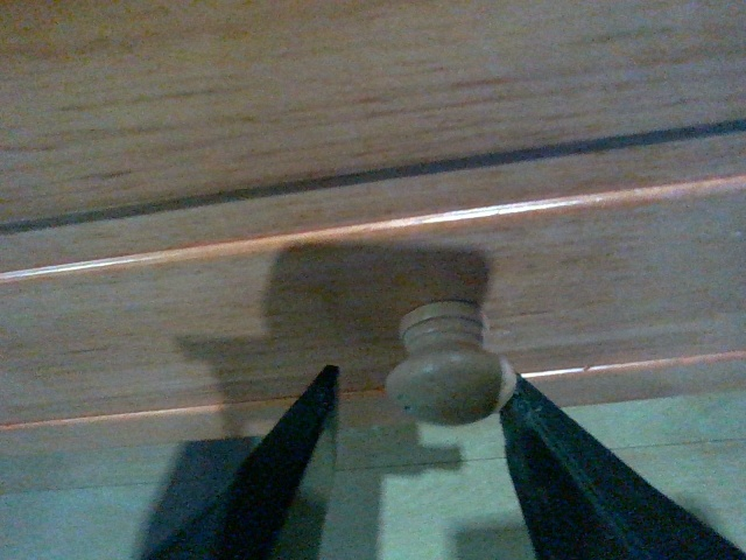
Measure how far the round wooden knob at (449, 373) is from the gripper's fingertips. Estimated at 0.9 in.
